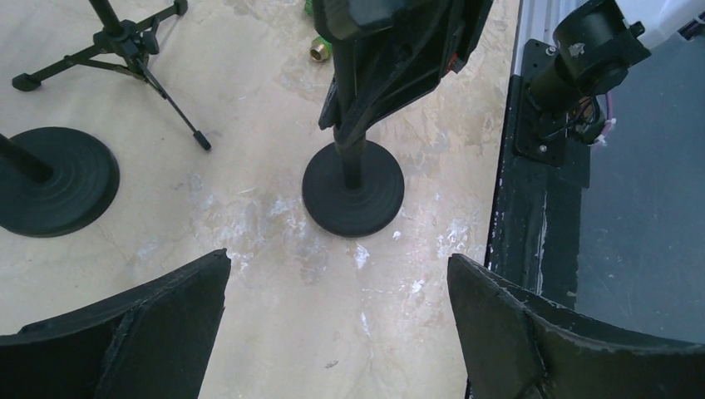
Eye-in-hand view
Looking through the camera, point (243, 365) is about 32.9 cm away.
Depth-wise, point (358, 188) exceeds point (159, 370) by 28.0 cm.
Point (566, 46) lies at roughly 39.3 cm from the camera.
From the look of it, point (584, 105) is 47.5 cm from the camera.
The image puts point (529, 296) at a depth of 9.8 cm.
